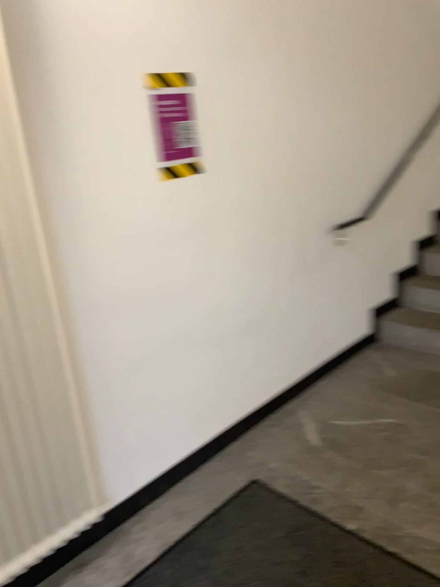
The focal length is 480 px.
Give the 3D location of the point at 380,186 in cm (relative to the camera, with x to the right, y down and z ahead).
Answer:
(98, -62, 295)

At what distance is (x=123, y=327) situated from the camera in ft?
5.89

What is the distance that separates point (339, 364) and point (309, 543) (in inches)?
54.1

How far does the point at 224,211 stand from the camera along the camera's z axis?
2064 millimetres

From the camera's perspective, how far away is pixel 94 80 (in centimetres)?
156

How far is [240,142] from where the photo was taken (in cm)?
207

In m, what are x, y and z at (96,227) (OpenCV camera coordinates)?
(-0.42, -0.20, 1.65)

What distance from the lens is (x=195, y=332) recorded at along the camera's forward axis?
2.05 metres

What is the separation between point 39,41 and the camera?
1414 mm

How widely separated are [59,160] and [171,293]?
0.67 meters

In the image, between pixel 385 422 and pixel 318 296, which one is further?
pixel 318 296

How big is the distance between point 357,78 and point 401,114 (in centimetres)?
57

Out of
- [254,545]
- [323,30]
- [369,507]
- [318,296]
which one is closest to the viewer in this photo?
[254,545]

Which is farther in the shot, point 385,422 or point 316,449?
point 385,422

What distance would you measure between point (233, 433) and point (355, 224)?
1374 millimetres

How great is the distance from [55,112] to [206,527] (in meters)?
1.54

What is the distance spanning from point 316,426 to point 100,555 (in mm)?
1147

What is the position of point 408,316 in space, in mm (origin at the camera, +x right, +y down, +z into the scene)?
(1243, 193, 3189)

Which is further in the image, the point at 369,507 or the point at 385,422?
the point at 385,422

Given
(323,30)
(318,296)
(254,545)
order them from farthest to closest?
(318,296) > (323,30) > (254,545)

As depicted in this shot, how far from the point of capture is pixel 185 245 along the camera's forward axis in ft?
6.38

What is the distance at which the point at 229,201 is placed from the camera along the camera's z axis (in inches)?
81.7

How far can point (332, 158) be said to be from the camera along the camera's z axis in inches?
101
